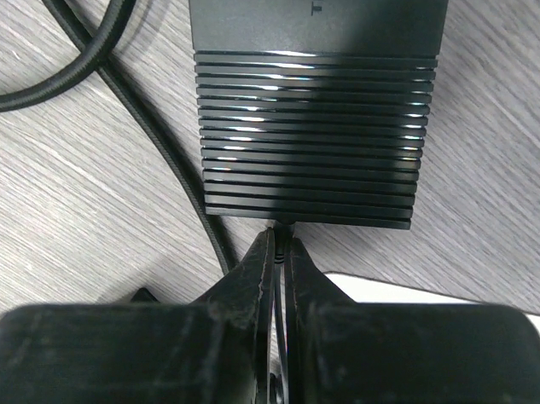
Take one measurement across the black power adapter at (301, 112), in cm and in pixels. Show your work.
Actual size ≈ 6.6 cm
Edge pixels: (199, 112), (428, 112)
Apparent size = 428 - 199 = 229 px
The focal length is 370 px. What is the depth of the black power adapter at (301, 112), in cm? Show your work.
Depth = focal length × actual size / apparent size = 370 × 6.6 / 229 = 10.7 cm
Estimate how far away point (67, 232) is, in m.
0.169
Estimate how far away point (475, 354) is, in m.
0.031
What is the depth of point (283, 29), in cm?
9.8
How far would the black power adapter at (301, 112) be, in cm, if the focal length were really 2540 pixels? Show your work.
Depth = focal length × actual size / apparent size = 2540 × 6.6 / 229 = 73.2 cm
